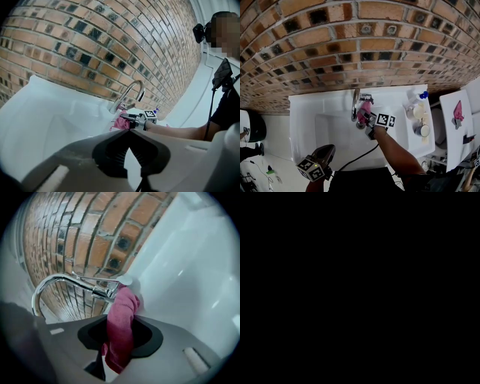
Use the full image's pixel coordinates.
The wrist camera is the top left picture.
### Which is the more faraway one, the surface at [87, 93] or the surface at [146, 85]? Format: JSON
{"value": "surface at [146, 85]"}

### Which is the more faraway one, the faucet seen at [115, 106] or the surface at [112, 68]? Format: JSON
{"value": "faucet seen at [115, 106]"}

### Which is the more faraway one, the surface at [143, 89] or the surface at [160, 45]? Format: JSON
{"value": "surface at [160, 45]"}

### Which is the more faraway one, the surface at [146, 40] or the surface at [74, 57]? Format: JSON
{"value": "surface at [146, 40]"}

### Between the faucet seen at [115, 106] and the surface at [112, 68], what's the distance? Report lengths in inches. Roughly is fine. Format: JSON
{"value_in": 9}

